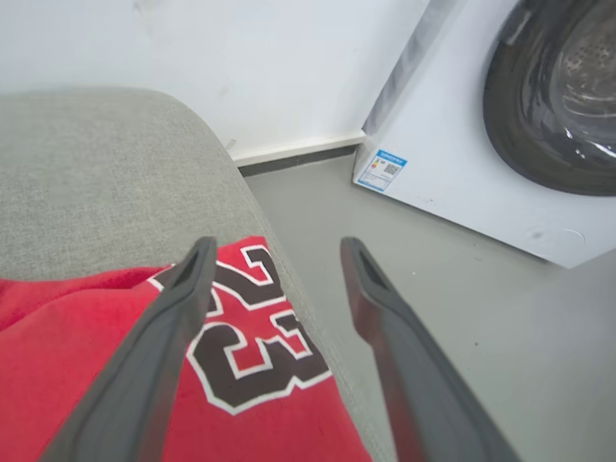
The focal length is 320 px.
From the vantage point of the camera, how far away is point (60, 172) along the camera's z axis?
0.642 feet

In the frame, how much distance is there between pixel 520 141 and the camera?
0.581 meters

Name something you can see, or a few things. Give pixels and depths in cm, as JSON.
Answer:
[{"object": "floor", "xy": [475, 333], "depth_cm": 66.3}]

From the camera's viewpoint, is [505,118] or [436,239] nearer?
[505,118]

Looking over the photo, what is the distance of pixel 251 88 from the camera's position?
1.739 feet

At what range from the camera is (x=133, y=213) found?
0.199m

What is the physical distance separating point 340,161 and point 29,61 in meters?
0.687

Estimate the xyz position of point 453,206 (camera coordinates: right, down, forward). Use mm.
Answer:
(358, -62, 813)

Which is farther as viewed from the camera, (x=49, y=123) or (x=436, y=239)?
(x=436, y=239)

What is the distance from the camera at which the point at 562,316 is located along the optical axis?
77.0 centimetres

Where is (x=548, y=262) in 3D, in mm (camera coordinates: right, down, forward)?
(624, 82, 866)

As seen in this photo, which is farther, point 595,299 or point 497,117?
point 595,299

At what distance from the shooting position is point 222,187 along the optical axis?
0.827 feet

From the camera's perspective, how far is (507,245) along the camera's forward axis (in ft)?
2.856

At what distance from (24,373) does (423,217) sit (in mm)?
860

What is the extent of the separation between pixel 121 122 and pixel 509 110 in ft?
1.916

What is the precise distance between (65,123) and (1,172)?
0.213 ft

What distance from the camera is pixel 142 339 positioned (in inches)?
2.59
